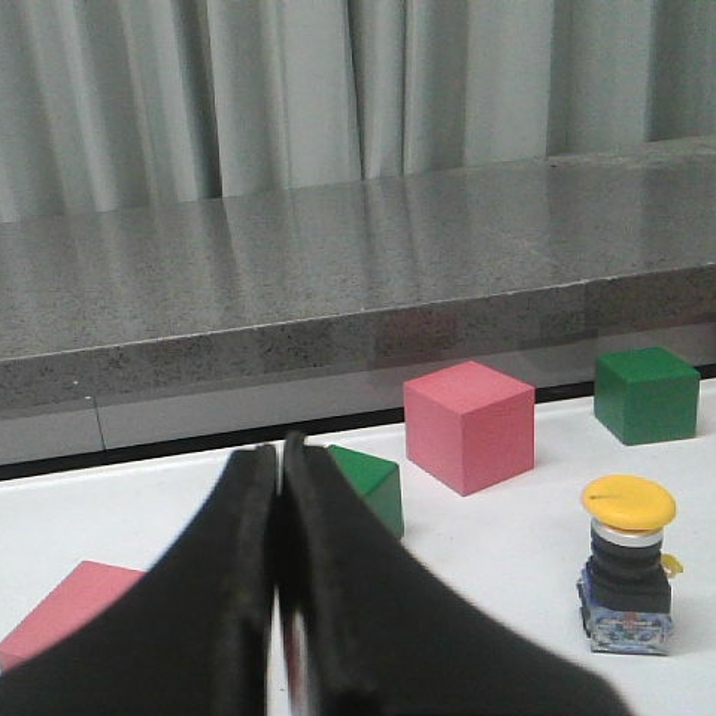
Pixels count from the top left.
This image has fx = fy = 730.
For a two-finger grasp, how wide is the pink cube located at (470, 413)?
Options: 13 centimetres | 22 centimetres | 5 centimetres | 8 centimetres
8 centimetres
i need the depth for the pink cube located at (470, 413)
Options: 10 centimetres | 4 centimetres | 21 centimetres | 46 centimetres
46 centimetres
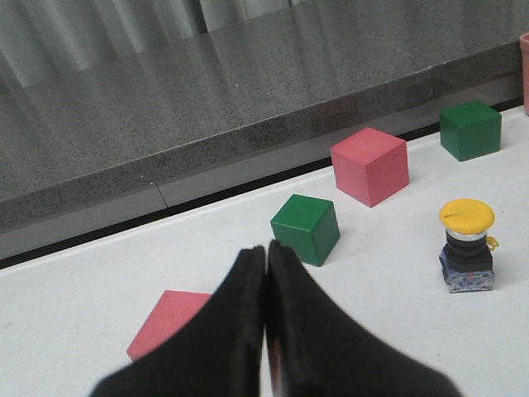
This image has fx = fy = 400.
i need the depth for the green cube located at (303, 225)
Options: 74 centimetres | 39 centimetres
39 centimetres
